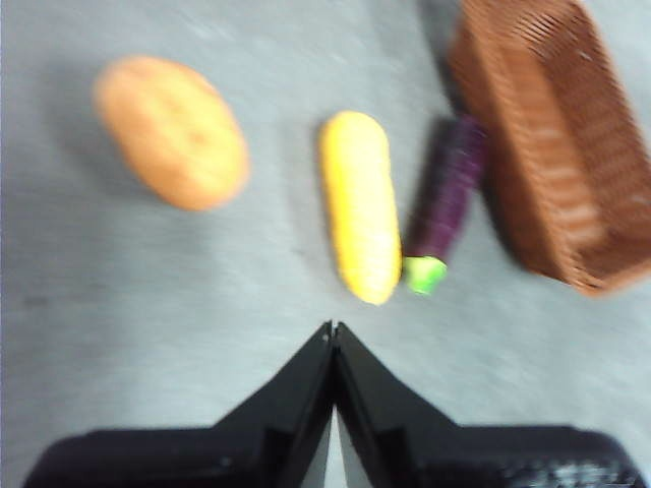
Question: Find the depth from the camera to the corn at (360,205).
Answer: Maybe 0.299 m.

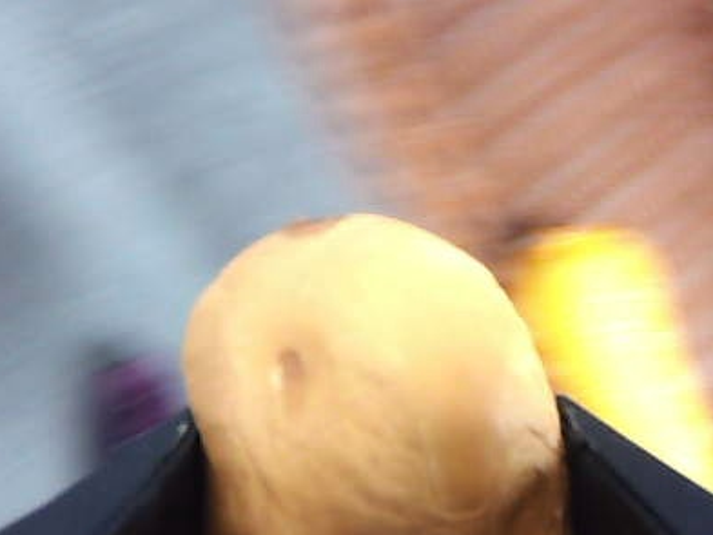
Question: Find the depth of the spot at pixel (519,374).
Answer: Maybe 0.106 m.

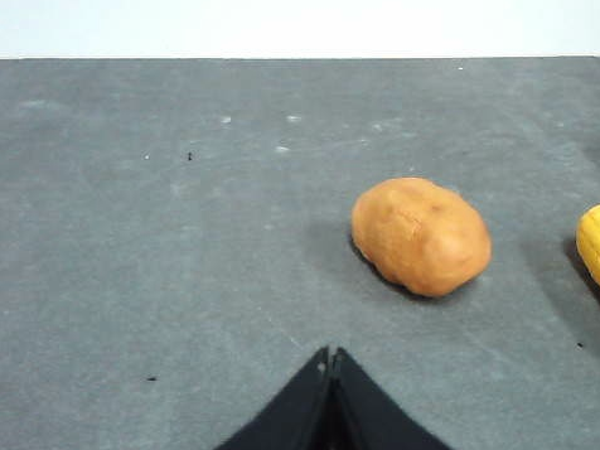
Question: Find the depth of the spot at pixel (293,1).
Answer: Maybe 0.695 m.

